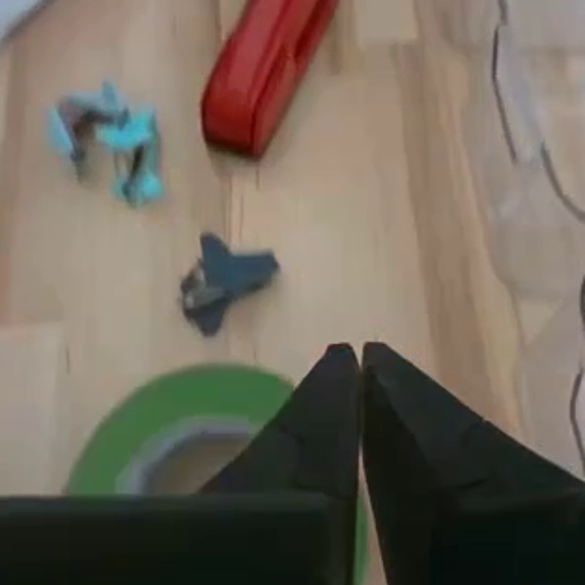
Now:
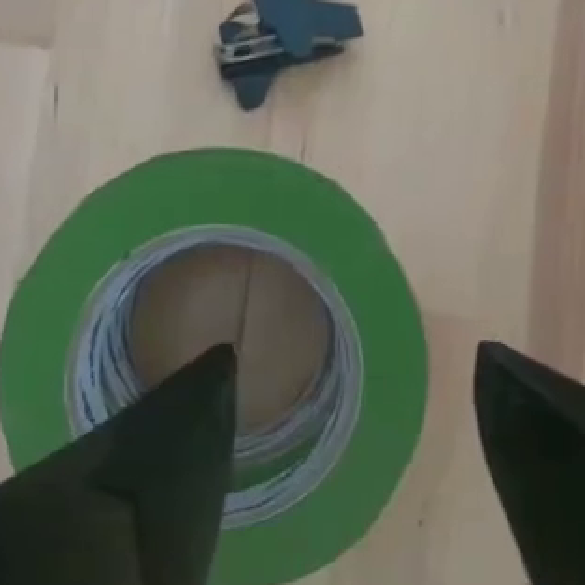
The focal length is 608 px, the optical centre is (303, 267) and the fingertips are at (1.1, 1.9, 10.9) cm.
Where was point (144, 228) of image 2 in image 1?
[147, 430]
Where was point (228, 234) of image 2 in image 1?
[210, 423]
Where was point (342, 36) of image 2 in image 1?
[266, 275]
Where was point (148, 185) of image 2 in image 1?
[146, 399]
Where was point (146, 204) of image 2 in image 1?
[148, 412]
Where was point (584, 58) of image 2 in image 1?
[440, 249]
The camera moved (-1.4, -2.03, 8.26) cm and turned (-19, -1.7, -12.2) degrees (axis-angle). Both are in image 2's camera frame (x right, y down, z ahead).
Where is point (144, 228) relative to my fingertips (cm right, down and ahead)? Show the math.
Same point in image 1: (147, 430)
Lens distortion: small
With the camera's turn undone = (147, 430) rotated by (19, 1.7, 12.2) degrees = (161, 192)
Parallax in y = 192 − 228 = -36 px
Pixels from centre = 192 − 267 = -75 px
Depth = (focal length × move down − pixels from centre × move ahead) / parallax = (608 × (-2.03) − (-75) × 8.26) / (-36) = (-1234.24 − (-619.5)) / (-36) = -614.74 / (-36) = 17.1 cm
Right of the camera = (x − centre x) × depth / focal length = (144 − 303) × 17.1 / 608 = -4.5 cm
Down from the camera = (y − centre y) × depth / focal length = (228 − 267) × 17.1 / 608 = -1.1 cm
From the fingertips = (right, down, depth) − fingertips = (-4.5, -1.1, 17.1) − (1.1, 1.9, 10.9) = (-5.6, -3.0, 6.2) cm
Would the fingertips close on that exact spot? no
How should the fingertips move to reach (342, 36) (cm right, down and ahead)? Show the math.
Same point in image 1: (266, 275)
Lens distortion: small
With the camera's turn undone = (266, 275) rotated by (19, 1.7, 12.2) degrees = (304, 62)
Parallax in x = 304 − 342 = -38 px
Pixels from centre = 304 − 303 = 1 px
Depth = (focal length × move right − pixels from centre × move ahead) / parallax = (608 × (-1.4) − 1 × 8.26) / (-38) = (-851.2 − 8.26) / (-38) = -859.46 / (-38) = 22.6 cm
Right of the camera = (x − centre x) × depth / focal length = (342 − 303) × 22.6 / 608 = 1.4 cm
Down from the camera = (y − centre y) × depth / focal length = (36 − 267) × 22.6 / 608 = -8.6 cm
From the fingertips = (right, down, depth) − fingertips = (1.4, -8.6, 22.6) − (1.1, 1.9, 10.9) = (0.3, -10.5, 11.7) cm
Would the fingertips close on that exact spot? no
